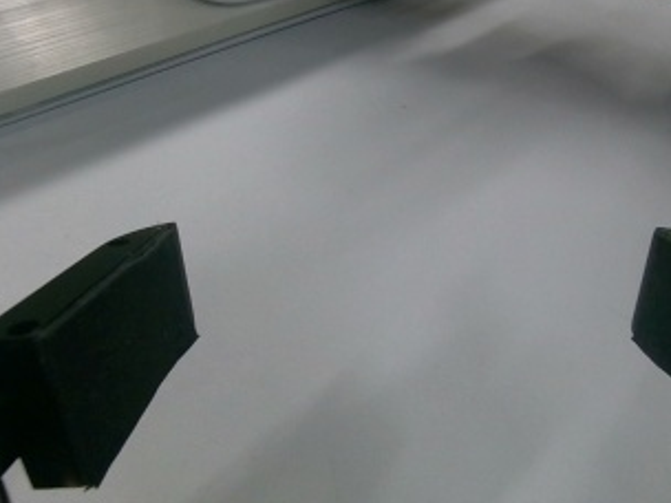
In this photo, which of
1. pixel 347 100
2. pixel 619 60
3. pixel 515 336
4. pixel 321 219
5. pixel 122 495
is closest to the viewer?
pixel 122 495

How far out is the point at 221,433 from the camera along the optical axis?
137mm

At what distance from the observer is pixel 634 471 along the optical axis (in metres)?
0.129

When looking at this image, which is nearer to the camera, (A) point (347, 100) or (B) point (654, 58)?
(A) point (347, 100)

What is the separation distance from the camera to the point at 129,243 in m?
0.086

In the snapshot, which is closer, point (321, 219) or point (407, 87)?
point (321, 219)

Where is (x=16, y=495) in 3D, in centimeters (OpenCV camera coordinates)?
(-6.9, 5.3, 10.9)

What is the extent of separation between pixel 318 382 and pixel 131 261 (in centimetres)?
8.2

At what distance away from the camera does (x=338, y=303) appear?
164mm

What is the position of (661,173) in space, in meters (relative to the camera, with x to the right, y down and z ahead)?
(0.152, -0.037, 0.210)

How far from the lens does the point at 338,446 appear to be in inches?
5.29

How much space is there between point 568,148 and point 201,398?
0.629ft

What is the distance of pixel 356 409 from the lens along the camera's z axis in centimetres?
14.1

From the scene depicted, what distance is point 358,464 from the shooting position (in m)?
0.131

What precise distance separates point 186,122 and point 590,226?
0.596 feet

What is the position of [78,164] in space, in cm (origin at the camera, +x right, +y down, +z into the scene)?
(-10.4, -3.5, 20.5)

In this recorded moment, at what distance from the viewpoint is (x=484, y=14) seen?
0.985ft

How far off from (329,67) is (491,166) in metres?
0.104

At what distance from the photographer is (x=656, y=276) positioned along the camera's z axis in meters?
0.084

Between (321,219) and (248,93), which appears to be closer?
(321,219)

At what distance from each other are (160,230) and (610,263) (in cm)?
16.3

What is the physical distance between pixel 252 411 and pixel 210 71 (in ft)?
0.586

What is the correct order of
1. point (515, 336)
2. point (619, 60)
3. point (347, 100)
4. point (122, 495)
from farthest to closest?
point (619, 60), point (347, 100), point (515, 336), point (122, 495)
